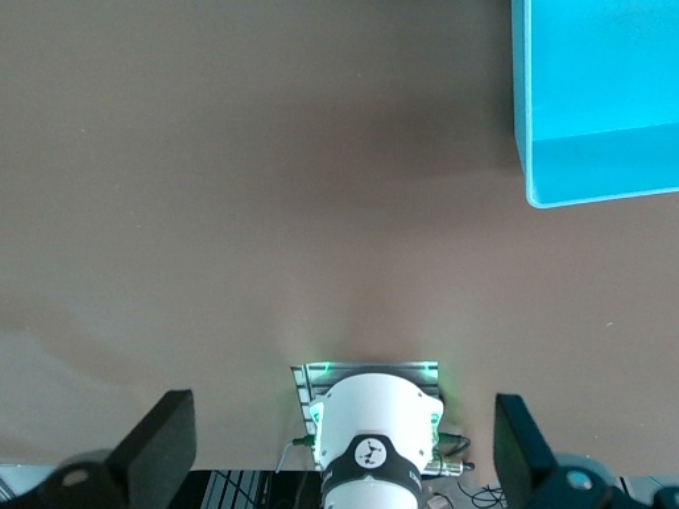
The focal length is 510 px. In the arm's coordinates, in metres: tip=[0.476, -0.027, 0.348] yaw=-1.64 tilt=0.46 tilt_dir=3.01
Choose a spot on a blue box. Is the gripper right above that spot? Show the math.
Blue box: pixel (657, 11)
Spot straight below the gripper: (377, 75)
Offset right in the image ≈ 0.232 m
Offset up in the image ≈ 0.056 m
Image right, in the arm's axes = (cos(yaw), sin(yaw)) = (cos(-1.64), sin(-1.64)) = (-0.069, -0.998)
Image up, in the arm's axes = (-sin(yaw), cos(yaw)) = (0.998, -0.069)
Move = offset right · image right + offset up · image up = 0.232 · (-0.069, -0.998) + 0.056 · (0.998, -0.069) = (0.040, -0.235) m
Target = tip + move = (0.476, -0.027) + (0.040, -0.235) = (0.516, -0.262) m
Length of the move = √(0.040² + (-0.235)²) = 0.238 m
Lined up (within 0.02 m)? 0.238 ≥ 0.02, so no
